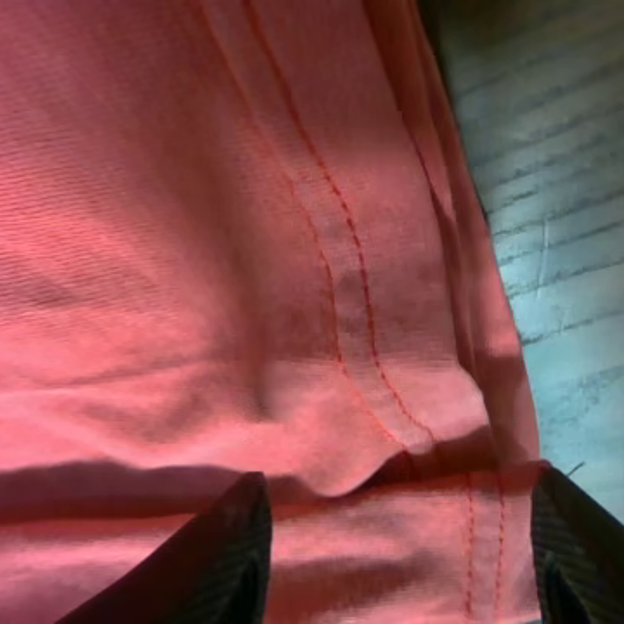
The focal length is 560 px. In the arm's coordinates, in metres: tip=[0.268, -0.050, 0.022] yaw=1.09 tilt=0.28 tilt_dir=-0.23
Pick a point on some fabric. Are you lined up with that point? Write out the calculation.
Fabric: at (177, 302)
Going straight down, the gripper lands at: (388, 403)
Offset right in the picture ≈ -0.036 m
Offset up in the picture ≈ 0.026 m
Picture right, in the arm's axes = (cos(yaw), sin(yaw)) = (cos(1.09), sin(1.09)) = (0.462, 0.887)
Picture up, in the arm's axes = (-sin(yaw), cos(yaw)) = (-0.887, 0.462)
Move = offset right × picture right + offset up × picture up = -0.036 × (0.462, 0.887) + 0.026 × (-0.887, 0.462) = (-0.040, -0.020) m
New position = tip + move = (0.268, -0.050) + (-0.040, -0.020) = (0.228, -0.070) m
Length of the move = √((-0.040)² + (-0.020)²) = 0.045 m
Lined up (within 0.02 m)? 0.045 ≥ 0.02, so no
